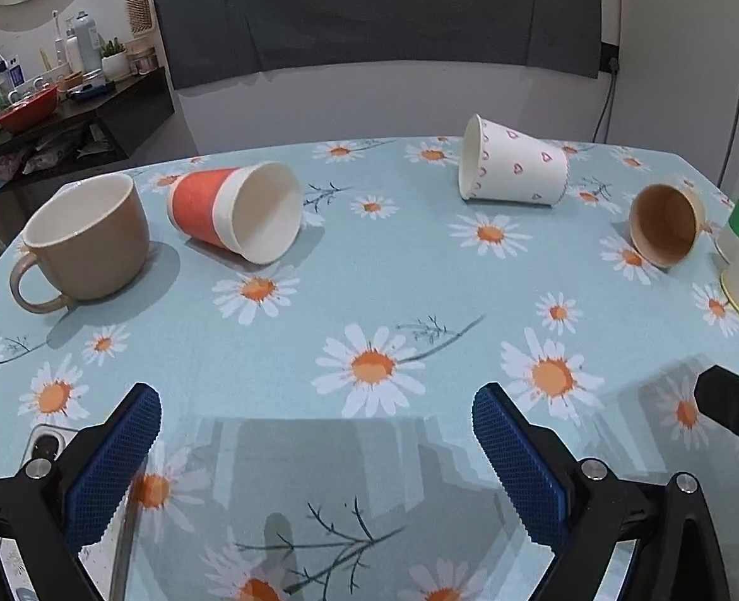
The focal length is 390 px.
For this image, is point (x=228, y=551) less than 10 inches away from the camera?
Yes.
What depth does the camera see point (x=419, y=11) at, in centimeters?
Approx. 72 centimeters.
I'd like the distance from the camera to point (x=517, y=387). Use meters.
Approx. 0.20 meters.
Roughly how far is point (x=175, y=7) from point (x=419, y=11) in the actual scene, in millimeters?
Approx. 582 millimeters.
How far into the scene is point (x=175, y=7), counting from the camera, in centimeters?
Approx. 64 centimeters.
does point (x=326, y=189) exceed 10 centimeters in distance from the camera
Yes.
